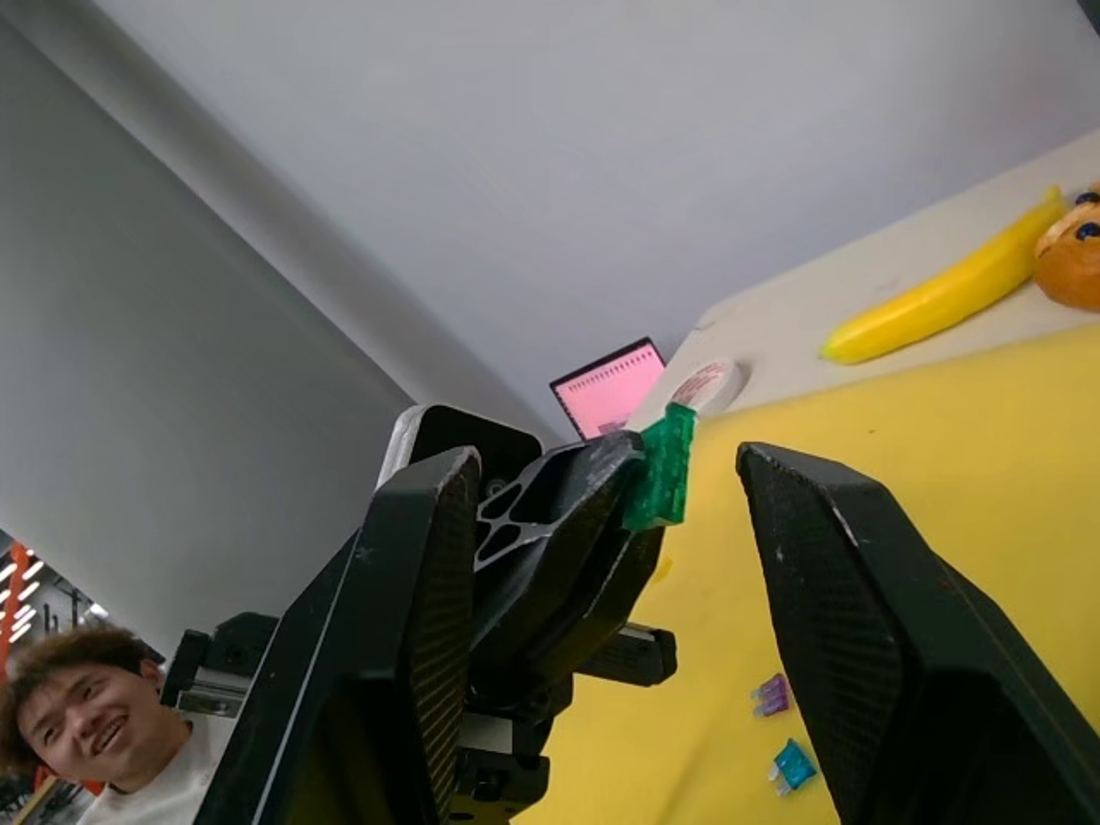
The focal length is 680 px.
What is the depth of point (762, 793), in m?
0.28
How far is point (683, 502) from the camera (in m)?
0.10
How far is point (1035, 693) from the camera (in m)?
0.06
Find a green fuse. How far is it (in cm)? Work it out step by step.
Position in the image: (659, 499)
Opposite edges: (652, 526), (669, 405)
Apparent span = √((669 − 652)² + (526 − 405)²) = 122 px
True span ≈ 1.8 cm
Depth = focal length × true span / apparent span = 680 × 1.8 / 122 = 10.0 cm
